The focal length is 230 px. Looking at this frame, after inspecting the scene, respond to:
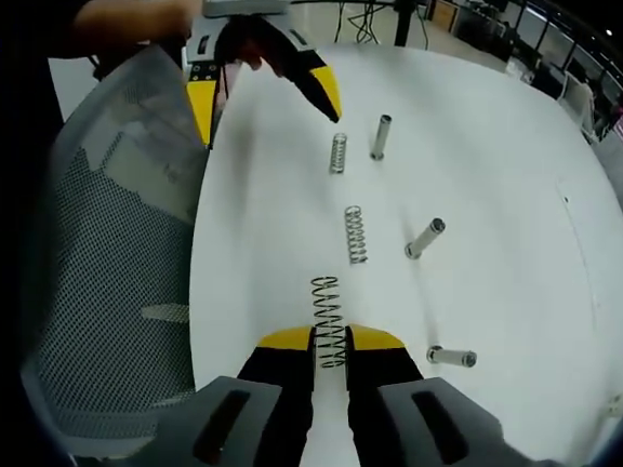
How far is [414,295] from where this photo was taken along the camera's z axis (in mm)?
182

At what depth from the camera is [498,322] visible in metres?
0.160

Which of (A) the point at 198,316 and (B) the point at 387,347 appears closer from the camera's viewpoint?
(B) the point at 387,347

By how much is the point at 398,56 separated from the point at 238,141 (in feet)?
1.389

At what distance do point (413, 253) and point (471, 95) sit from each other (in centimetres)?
39.8

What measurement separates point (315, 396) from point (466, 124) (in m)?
0.413

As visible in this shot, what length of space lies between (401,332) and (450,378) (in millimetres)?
71

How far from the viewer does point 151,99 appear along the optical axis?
8.61 inches

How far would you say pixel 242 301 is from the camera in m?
0.189

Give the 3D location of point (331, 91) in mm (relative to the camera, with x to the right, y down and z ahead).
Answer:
(14, -110, 152)

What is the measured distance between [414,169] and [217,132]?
0.866ft

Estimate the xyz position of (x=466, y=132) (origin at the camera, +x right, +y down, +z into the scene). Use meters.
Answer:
(0.237, -0.155, 0.267)

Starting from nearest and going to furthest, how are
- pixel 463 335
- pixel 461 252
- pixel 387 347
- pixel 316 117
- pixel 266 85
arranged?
pixel 387 347, pixel 463 335, pixel 461 252, pixel 316 117, pixel 266 85

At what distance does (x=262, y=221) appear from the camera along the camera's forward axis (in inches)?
8.65

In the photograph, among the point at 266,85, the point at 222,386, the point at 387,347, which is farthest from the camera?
the point at 266,85

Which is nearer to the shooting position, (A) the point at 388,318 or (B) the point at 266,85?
(A) the point at 388,318

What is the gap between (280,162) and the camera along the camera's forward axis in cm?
24.9

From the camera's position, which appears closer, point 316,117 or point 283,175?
point 283,175

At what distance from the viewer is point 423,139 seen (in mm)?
258

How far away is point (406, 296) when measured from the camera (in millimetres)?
182

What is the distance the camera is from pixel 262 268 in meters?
0.200

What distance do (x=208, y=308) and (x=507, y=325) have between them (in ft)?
0.979

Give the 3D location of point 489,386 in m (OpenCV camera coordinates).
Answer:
(0.171, 0.154, 0.133)
